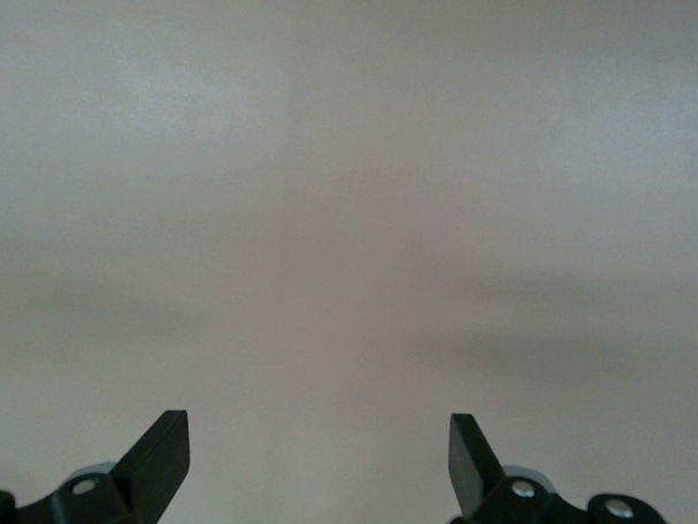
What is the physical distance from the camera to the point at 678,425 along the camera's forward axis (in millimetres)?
566

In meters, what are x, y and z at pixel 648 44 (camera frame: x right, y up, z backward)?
(0.325, 0.235, -0.475)

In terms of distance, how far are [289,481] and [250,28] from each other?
56.6 centimetres

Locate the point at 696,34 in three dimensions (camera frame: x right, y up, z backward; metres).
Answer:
(0.372, 0.244, -0.472)

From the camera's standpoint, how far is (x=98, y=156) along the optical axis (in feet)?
1.71

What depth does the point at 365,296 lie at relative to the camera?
546 mm

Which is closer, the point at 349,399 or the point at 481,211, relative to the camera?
the point at 481,211

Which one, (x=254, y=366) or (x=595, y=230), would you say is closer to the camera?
(x=595, y=230)

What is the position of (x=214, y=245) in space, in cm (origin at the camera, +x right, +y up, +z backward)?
(-16.2, 2.0, -53.9)

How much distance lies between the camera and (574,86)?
487 millimetres

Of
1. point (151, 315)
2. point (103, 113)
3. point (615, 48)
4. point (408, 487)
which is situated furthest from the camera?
point (408, 487)

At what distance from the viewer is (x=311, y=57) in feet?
1.61

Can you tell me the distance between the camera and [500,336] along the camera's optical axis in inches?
21.66

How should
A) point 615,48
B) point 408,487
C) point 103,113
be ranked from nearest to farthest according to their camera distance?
point 615,48 → point 103,113 → point 408,487

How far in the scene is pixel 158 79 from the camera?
1.644 ft

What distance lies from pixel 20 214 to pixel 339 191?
1.272 feet

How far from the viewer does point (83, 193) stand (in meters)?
0.53

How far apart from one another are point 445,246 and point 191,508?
499mm

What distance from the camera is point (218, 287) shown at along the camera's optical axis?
550 millimetres

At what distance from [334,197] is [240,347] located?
223 mm

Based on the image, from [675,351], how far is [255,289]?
52.4cm

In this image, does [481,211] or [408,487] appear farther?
[408,487]

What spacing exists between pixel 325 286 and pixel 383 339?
0.10m
